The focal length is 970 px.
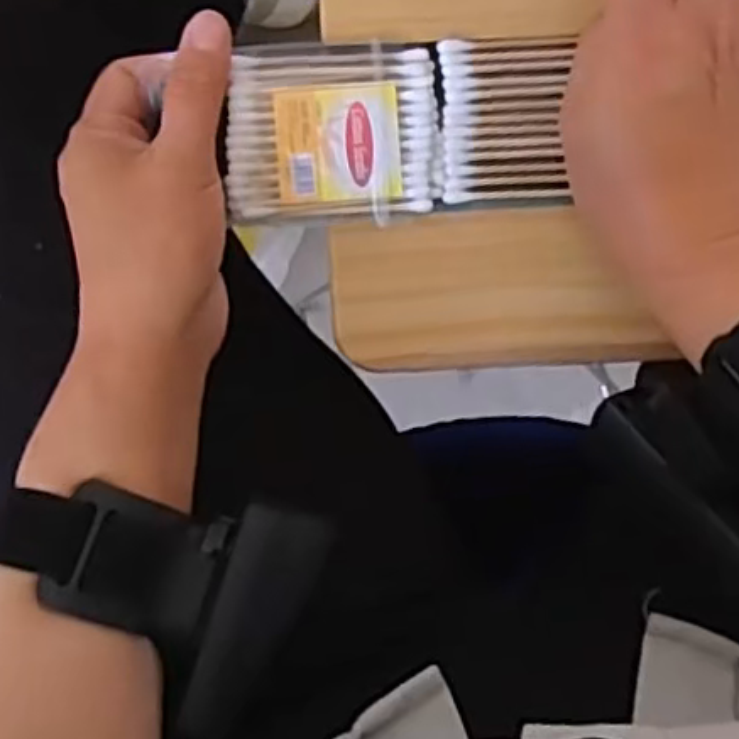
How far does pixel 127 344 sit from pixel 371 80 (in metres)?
0.122

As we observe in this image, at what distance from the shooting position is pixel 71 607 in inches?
11.44

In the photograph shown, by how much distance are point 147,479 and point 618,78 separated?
0.193m

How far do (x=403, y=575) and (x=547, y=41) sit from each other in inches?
8.68

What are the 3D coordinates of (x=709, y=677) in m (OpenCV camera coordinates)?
(0.108, 0.095, 0.339)

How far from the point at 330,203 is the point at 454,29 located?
0.250ft

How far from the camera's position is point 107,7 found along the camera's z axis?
53.3 cm

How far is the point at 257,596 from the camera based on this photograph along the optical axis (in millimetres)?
317

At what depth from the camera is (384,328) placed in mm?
363

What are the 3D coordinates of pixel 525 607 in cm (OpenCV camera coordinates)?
(6.3, 9.4, 42.5)

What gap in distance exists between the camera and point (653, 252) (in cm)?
31.7

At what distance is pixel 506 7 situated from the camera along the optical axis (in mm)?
332

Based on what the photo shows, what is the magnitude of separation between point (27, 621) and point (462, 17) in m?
0.237

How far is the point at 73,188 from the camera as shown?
326 mm

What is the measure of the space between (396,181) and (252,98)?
0.058 m

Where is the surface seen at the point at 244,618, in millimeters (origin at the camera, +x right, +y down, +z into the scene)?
(-39, 74, 316)

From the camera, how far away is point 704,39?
29.8 cm

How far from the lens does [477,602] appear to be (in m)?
0.426
